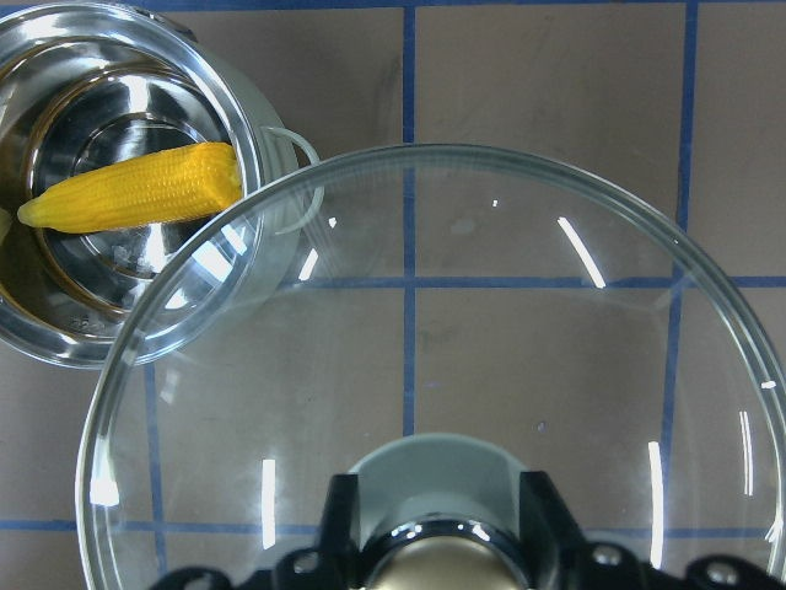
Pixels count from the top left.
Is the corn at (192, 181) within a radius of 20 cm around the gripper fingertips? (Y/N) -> N
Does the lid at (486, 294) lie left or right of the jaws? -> right
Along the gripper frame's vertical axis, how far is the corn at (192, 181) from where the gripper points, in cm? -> up 11.7 cm
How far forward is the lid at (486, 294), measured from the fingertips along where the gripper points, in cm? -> 35.0 cm
